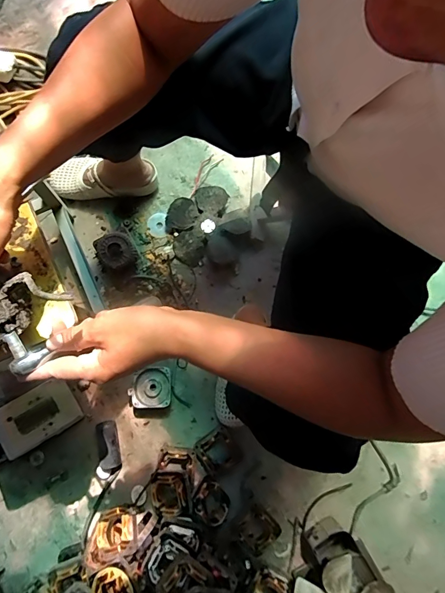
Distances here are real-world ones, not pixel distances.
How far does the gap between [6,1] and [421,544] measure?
160.7 centimetres

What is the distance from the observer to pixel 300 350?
1.143 feet

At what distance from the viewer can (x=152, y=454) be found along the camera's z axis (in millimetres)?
833

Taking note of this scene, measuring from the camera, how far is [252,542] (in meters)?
0.813

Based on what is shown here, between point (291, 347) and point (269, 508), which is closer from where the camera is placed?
point (291, 347)

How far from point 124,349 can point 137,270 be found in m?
0.564

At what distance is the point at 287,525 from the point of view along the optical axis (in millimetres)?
836

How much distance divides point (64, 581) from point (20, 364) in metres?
0.631

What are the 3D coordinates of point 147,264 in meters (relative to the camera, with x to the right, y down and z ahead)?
(-0.181, -0.078, 0.857)

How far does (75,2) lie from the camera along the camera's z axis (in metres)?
0.893

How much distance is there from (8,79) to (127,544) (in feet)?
3.484

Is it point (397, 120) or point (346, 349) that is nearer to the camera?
point (397, 120)

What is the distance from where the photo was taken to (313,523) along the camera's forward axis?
83.2 cm

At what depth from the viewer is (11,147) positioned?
0.291m

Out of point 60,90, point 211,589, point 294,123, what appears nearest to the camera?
point 60,90

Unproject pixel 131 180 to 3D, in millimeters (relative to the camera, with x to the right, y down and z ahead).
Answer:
(-209, -265, 808)

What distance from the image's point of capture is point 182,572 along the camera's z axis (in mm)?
688

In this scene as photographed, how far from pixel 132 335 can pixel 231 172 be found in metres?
0.693

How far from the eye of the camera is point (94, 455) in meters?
0.817

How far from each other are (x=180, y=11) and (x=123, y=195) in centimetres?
59.7

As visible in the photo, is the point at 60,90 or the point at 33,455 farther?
the point at 33,455

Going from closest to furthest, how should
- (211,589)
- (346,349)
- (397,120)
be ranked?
(397,120), (346,349), (211,589)

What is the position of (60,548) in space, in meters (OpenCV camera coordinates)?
(-0.341, 0.516, 0.769)
